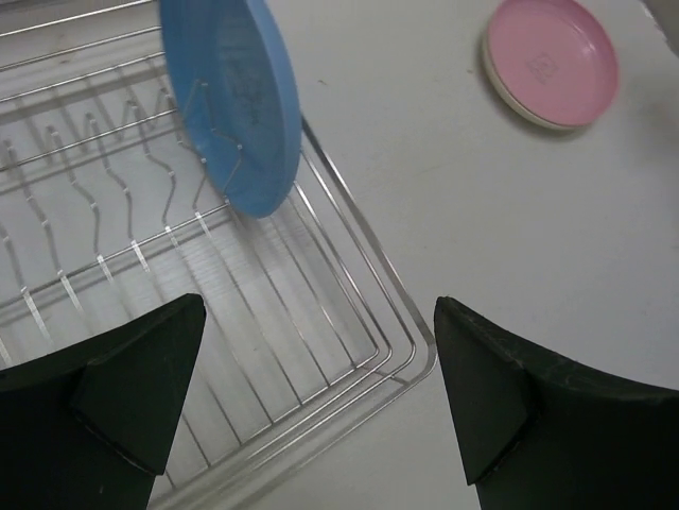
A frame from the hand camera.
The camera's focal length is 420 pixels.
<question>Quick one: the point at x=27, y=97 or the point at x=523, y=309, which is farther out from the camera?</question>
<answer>point at x=523, y=309</answer>
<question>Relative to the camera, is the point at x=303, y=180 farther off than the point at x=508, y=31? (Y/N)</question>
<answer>N.</answer>
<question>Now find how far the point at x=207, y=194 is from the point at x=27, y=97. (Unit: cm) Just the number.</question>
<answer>18.9</answer>
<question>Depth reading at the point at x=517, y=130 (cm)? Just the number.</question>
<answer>53.8</answer>
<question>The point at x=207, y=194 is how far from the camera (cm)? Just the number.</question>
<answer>41.3</answer>
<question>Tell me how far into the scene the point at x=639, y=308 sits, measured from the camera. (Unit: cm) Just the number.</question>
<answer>52.2</answer>
